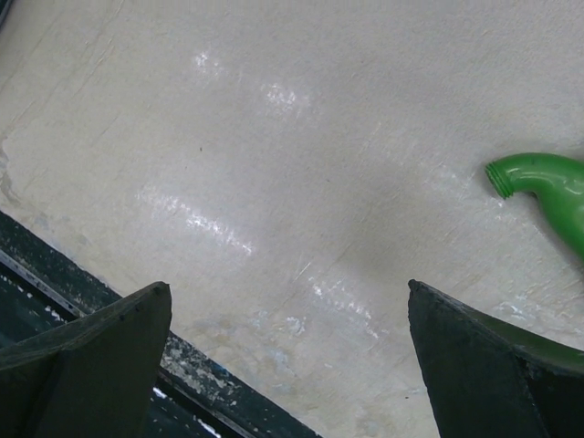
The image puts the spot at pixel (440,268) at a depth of 9 inches.
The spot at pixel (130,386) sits 4 inches from the camera.
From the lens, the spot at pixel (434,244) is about 8 inches away.
